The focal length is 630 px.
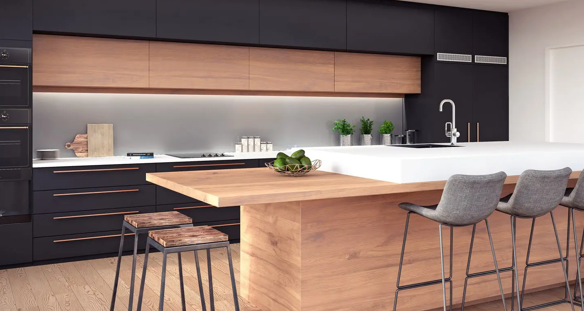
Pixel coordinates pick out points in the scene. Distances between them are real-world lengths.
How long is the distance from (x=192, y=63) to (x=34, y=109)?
57.9 inches

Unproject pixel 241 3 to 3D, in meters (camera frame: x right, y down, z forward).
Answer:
(-0.47, -1.43, 5.98)

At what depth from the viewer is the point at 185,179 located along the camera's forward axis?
3473 mm

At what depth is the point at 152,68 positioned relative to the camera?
5.84m

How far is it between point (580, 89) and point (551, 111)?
1.46ft

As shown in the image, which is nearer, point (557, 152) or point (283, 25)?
point (557, 152)

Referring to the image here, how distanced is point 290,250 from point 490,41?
5130mm

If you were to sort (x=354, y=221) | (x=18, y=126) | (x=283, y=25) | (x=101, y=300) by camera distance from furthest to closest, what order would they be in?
(x=283, y=25) → (x=18, y=126) → (x=101, y=300) → (x=354, y=221)

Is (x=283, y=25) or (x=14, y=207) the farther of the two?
(x=283, y=25)

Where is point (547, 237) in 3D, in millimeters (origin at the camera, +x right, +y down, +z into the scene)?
(1747, 561, 4183)

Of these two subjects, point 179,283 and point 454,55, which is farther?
point 454,55

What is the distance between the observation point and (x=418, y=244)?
11.9 feet

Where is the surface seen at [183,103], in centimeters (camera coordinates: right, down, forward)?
(-109, -53, 643)

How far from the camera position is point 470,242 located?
374cm

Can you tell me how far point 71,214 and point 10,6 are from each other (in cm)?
173

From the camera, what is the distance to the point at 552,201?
3.36m

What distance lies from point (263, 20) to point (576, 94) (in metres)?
3.59

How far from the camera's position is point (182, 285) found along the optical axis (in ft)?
11.9

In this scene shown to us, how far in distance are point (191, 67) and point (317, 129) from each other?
1.76m

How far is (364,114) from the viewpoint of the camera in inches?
289

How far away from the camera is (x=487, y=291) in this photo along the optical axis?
13.0 feet

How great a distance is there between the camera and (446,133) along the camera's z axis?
716 centimetres

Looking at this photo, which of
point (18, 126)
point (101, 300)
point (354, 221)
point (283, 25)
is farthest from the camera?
point (283, 25)
